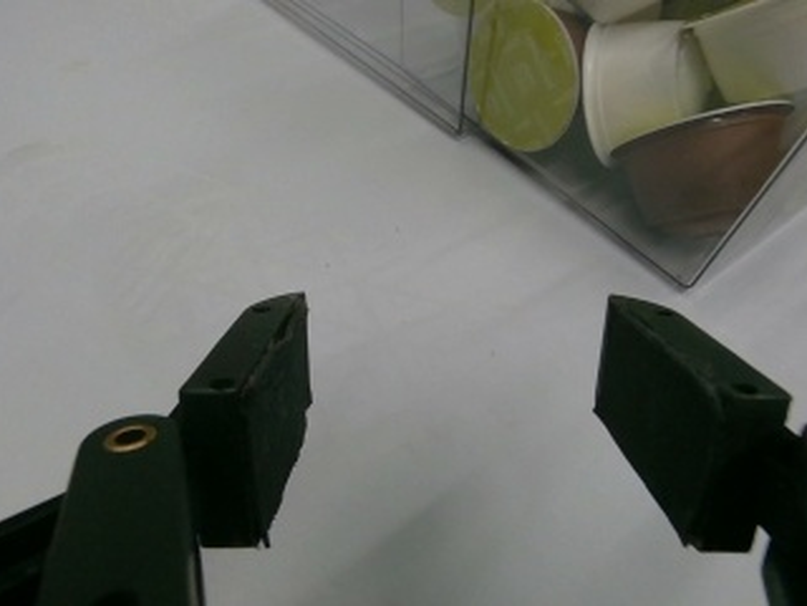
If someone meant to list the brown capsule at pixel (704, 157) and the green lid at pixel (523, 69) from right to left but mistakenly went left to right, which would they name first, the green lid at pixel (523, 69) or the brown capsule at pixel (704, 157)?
The green lid
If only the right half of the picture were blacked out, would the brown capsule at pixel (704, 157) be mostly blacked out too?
Yes
